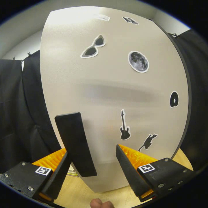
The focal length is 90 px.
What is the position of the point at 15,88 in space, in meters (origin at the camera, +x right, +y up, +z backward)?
(-0.937, 0.214, -0.665)

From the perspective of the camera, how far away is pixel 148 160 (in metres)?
0.086

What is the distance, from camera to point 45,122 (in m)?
0.790

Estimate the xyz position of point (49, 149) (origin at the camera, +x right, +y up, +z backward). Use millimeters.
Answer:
(-582, -577, -802)

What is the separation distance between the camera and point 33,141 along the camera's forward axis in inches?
27.85

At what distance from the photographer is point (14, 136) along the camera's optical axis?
0.572 metres

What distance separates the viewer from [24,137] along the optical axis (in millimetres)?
657

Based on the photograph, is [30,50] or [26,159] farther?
[30,50]

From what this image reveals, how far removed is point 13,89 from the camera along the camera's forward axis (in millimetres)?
645

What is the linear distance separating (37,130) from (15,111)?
13.47 inches

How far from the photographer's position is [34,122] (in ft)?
2.535

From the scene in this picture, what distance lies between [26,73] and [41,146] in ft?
3.178

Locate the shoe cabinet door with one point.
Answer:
[112,95]

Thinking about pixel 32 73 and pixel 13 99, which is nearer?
pixel 13 99

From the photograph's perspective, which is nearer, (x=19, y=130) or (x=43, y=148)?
(x=19, y=130)

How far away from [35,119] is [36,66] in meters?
0.657

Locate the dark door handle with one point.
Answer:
[75, 144]

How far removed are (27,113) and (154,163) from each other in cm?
108.4

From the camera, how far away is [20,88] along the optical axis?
28.49 inches
